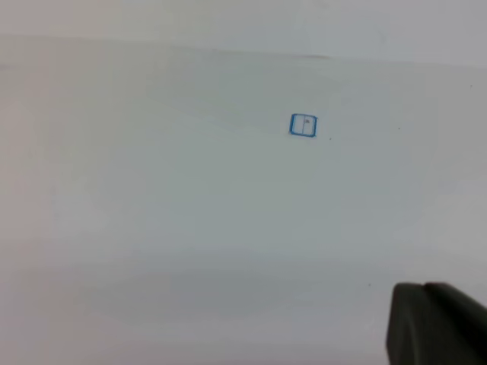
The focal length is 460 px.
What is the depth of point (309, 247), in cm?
35.7
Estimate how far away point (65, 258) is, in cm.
31.8
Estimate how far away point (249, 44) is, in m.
0.587
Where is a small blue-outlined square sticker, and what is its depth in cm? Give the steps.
Pixel: (303, 125)
Endpoints: (290, 123), (316, 126)
Apparent size = sqrt((316 - 290)**2 + (126 - 123)**2) = 26 px
True size ~ 2.8 cm
Depth = focal length * true size / apparent size = 460 * 2.8 / 26 = 49.5 cm
